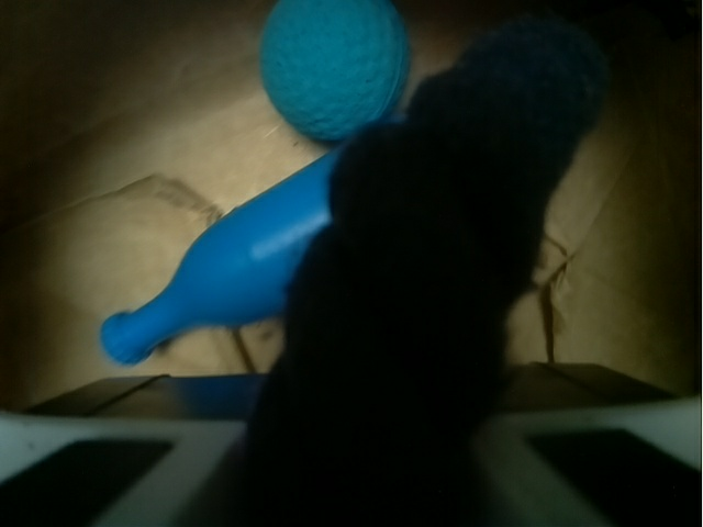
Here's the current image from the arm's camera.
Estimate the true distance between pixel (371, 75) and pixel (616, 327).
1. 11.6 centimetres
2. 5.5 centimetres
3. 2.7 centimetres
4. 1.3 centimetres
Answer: 1
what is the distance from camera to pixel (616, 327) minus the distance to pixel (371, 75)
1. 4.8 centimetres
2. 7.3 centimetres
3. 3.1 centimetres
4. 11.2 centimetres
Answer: 3
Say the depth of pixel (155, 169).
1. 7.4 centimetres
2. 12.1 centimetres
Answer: 2
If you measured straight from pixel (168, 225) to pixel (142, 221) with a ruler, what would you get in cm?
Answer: 1.0 centimetres
